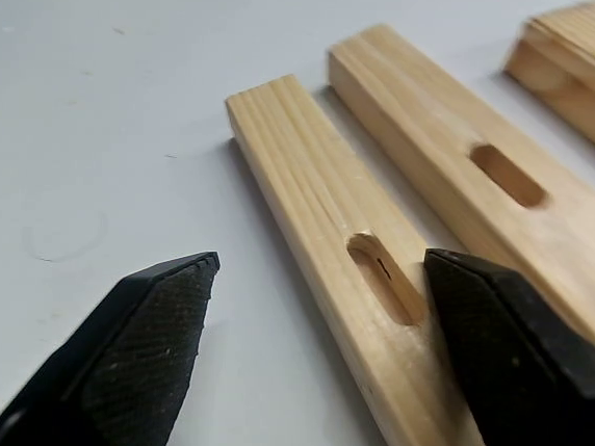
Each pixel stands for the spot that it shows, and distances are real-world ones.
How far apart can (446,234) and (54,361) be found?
0.113 metres

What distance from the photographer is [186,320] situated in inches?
3.13

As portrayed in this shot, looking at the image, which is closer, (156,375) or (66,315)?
(156,375)

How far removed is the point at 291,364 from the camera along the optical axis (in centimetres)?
9.3

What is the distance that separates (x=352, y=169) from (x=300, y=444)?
0.088m

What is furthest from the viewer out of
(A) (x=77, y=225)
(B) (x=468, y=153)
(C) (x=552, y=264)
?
(A) (x=77, y=225)

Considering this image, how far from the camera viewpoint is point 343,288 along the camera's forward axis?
9.2 centimetres

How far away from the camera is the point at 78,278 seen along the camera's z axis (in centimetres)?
12.1

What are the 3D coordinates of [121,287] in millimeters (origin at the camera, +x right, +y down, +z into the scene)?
(-37, 14, 67)

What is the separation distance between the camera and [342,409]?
0.277 ft

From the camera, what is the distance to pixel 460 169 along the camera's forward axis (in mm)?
106

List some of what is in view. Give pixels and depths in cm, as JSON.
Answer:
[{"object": "outer leg", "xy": [334, 250], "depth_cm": 9.9}]

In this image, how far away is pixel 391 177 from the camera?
0.129 m

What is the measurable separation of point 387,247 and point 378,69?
0.294 ft

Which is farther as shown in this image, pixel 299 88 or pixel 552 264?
pixel 299 88

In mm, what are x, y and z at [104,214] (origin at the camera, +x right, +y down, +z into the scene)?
(-81, -3, 137)

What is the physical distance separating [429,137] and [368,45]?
0.066 m

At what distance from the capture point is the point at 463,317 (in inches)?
2.69
